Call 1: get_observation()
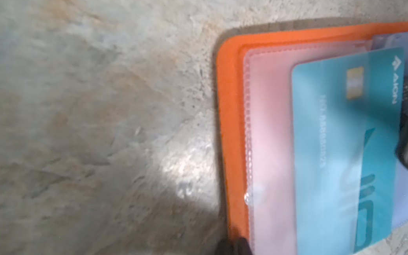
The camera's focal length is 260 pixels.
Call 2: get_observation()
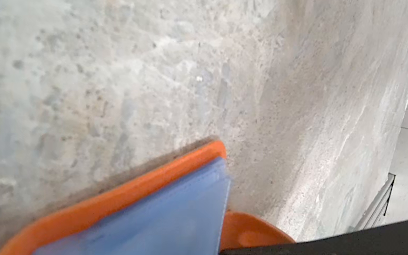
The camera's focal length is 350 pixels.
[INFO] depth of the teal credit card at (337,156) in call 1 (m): 0.10
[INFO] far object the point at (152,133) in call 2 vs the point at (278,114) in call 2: point at (278,114) in call 2
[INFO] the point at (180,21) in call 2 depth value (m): 0.09
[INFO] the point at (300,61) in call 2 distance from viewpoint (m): 0.17
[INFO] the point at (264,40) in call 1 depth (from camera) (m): 0.08
